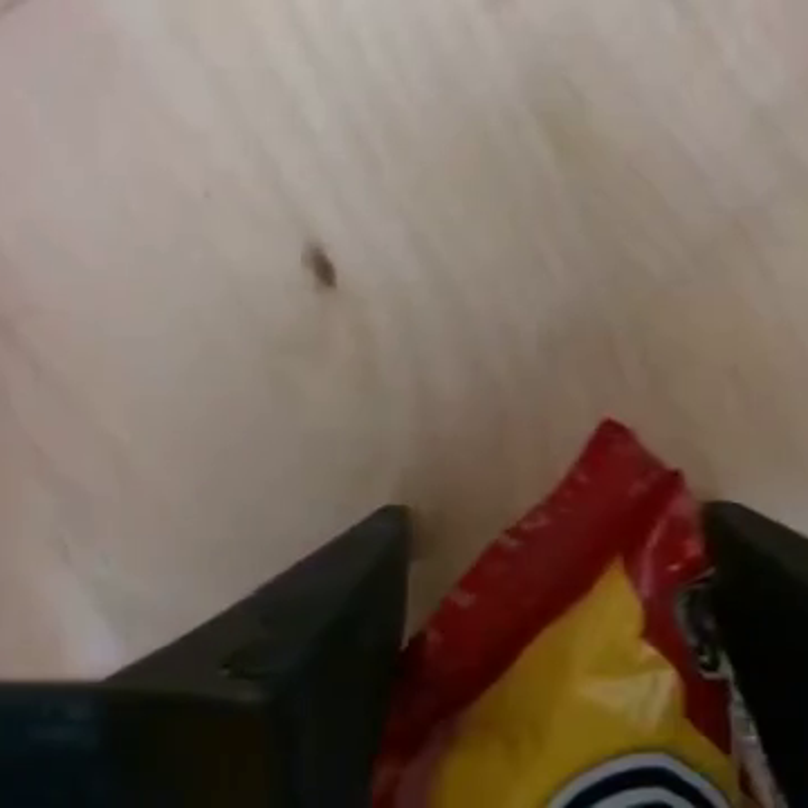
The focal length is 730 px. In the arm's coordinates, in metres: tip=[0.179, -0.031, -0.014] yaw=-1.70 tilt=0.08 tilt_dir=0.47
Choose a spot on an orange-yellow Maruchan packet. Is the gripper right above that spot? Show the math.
Orange-yellow Maruchan packet: at (566, 710)
Going straight down, the gripper lands at: (552, 531)
Gap right in the image ≈ 0.000 m
Gap up in the image ≈ -0.007 m
Image right, in the arm's axes = (cos(yaw), sin(yaw)) = (cos(-1.70), sin(-1.70)) = (-0.129, -0.992)
Image up, in the arm's axes = (-sin(yaw), cos(yaw)) = (0.992, -0.129)
Move = gap right · image right + gap up · image up = 0.000 · (-0.129, -0.992) + (-0.007) · (0.992, -0.129) = (-0.007, 0.001) m
Goal = tip + move = (0.179, -0.031) + (-0.007, 0.001) = (0.172, -0.030) m
Length of the move = √((-0.007)² + 0.001²) = 0.007 m
Lined up (within 0.02 m)? 0.007 < 0.02, so yes
